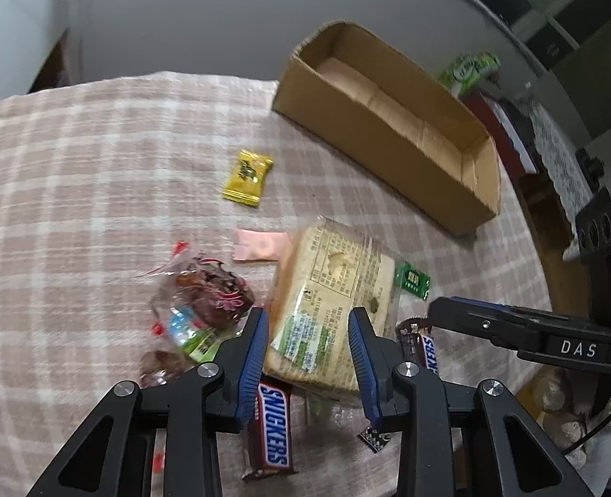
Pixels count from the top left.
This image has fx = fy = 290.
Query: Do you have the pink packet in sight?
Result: Yes.
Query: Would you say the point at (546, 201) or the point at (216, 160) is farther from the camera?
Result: point at (546, 201)
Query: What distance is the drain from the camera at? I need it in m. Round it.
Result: No drain in view.
